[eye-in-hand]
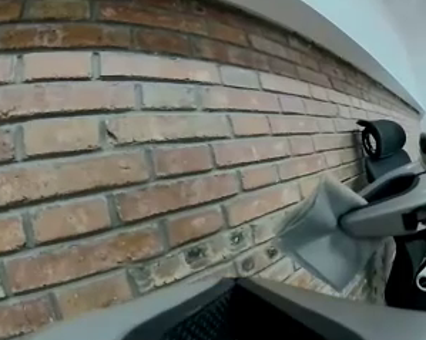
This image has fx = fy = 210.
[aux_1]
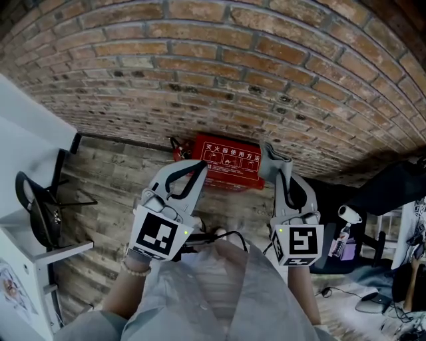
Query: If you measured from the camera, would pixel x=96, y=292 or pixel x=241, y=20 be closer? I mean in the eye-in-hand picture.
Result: Pixel x=96, y=292.
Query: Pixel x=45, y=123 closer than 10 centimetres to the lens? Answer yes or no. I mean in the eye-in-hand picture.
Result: No.
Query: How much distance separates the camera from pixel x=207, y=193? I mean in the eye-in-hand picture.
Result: 39 centimetres.
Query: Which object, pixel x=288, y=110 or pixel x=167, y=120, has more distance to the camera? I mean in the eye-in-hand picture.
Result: Pixel x=288, y=110.
